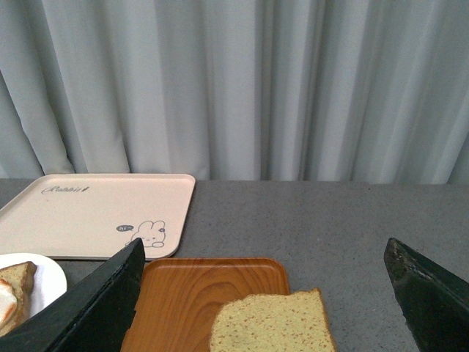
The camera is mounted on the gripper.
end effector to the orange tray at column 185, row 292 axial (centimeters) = 20.4
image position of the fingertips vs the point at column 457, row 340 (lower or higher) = higher
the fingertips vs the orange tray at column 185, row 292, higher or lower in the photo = higher
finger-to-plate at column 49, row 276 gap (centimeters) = 42.3
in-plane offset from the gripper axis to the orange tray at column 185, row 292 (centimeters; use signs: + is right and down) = -8.0, 28.1
